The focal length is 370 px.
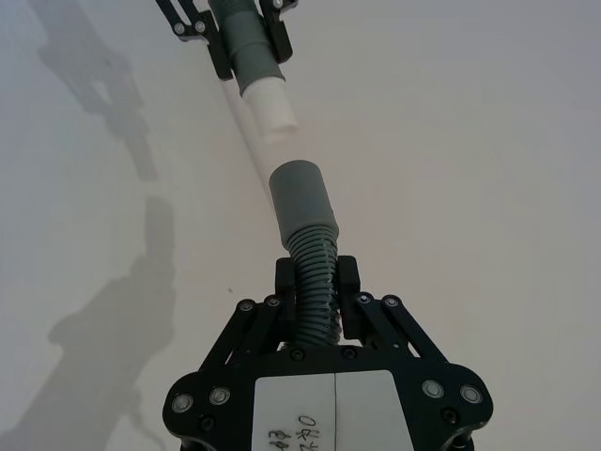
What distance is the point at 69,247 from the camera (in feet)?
0.766

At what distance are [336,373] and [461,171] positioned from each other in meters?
0.386

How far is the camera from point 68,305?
0.220 metres

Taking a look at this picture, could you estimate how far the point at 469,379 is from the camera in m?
0.111

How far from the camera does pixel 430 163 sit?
44.9 cm

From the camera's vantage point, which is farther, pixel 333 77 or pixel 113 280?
pixel 333 77

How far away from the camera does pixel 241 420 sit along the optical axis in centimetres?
9.9

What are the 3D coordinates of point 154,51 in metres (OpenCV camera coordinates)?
(-0.151, -0.178, 0.373)

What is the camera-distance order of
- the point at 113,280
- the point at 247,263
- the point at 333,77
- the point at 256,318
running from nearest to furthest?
the point at 256,318, the point at 113,280, the point at 247,263, the point at 333,77

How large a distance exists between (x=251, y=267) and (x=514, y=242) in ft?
0.970

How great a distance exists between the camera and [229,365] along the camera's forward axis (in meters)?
0.116

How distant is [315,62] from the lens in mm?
497

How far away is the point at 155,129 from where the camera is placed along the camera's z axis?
33.5 cm

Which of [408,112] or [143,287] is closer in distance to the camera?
[143,287]

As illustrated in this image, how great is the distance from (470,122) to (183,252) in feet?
1.185

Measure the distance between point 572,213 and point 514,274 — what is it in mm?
102

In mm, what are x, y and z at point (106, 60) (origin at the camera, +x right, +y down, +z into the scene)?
(-170, -143, 316)

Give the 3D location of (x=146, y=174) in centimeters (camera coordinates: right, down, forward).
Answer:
(-13.0, -4.3, 30.7)

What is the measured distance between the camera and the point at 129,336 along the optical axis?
0.242 metres

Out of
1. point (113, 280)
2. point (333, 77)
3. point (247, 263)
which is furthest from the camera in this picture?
point (333, 77)

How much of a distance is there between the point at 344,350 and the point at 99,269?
0.194m
